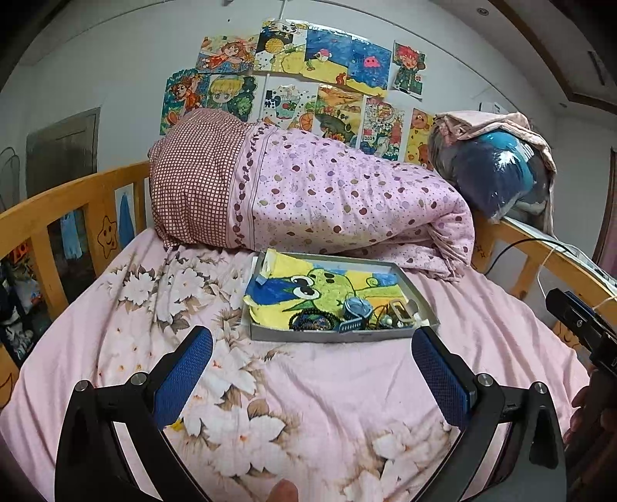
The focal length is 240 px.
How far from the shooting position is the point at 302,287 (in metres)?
0.50

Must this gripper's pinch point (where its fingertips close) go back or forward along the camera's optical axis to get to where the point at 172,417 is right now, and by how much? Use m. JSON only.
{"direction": "back", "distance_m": 0.069}

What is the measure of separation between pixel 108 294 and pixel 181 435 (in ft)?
0.89

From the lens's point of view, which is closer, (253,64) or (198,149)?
(198,149)

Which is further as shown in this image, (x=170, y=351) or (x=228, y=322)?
(x=228, y=322)

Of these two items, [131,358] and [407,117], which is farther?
[407,117]

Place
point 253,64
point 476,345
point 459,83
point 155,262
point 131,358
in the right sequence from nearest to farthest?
point 131,358 < point 476,345 < point 155,262 < point 253,64 < point 459,83

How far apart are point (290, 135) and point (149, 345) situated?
24.79 inches

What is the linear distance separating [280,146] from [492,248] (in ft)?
2.35

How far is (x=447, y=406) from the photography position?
0.213 ft

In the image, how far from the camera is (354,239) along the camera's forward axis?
560mm

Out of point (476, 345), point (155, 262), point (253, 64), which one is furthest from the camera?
point (253, 64)

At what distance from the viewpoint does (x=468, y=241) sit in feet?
1.88

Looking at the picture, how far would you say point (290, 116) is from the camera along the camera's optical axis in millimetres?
1046

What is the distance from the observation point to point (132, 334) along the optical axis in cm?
27.7

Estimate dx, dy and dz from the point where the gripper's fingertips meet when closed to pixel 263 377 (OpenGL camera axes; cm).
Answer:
(-6.2, -12.2, -15.6)

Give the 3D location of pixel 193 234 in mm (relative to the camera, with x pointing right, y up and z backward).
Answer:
(-295, 66, -550)

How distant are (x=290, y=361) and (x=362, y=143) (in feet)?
3.98

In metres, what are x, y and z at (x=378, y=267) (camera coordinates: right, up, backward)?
(0.179, -0.018, -0.596)

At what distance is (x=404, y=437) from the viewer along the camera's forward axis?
21.8 centimetres

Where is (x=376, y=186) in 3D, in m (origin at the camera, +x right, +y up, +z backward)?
(0.167, 0.185, -0.558)

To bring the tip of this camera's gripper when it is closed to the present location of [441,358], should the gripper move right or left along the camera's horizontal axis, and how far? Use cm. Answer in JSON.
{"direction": "right", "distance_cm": 5.2}

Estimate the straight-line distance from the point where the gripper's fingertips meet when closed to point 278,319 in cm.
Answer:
28.2

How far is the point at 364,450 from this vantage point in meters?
0.20

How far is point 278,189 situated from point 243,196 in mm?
86

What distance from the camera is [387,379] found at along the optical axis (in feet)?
1.00

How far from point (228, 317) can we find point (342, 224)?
12.57 inches
